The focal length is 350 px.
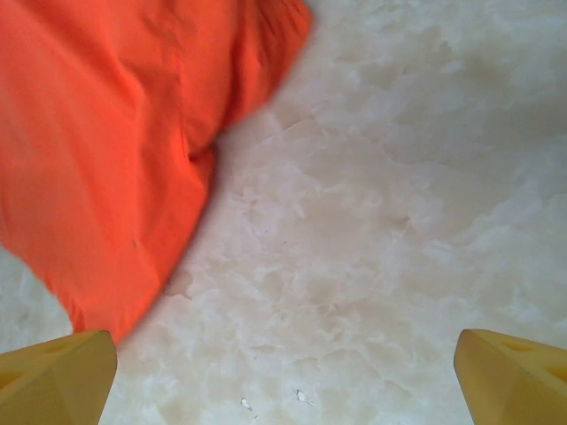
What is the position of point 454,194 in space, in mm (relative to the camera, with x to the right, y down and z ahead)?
(124, -16, 251)

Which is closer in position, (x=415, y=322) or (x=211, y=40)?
(x=415, y=322)

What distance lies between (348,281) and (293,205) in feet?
0.27

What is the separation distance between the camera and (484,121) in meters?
0.26

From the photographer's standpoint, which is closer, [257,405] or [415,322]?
[415,322]

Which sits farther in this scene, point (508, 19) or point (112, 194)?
point (112, 194)

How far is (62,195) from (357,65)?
0.36 meters

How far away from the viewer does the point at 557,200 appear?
0.22m

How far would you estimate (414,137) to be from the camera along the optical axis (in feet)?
0.90

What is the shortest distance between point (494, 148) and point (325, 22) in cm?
20.3

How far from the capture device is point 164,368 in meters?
0.33

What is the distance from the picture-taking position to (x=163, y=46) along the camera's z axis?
0.977 ft

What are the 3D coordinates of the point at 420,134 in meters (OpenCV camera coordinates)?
(0.108, -0.065, 0.273)

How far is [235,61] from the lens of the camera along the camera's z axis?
0.31m

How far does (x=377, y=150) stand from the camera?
28.5 cm

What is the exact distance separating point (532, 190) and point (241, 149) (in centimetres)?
24.5

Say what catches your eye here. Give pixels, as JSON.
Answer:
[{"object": "red-orange cloth", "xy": [106, 133]}]

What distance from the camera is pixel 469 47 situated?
0.894 ft
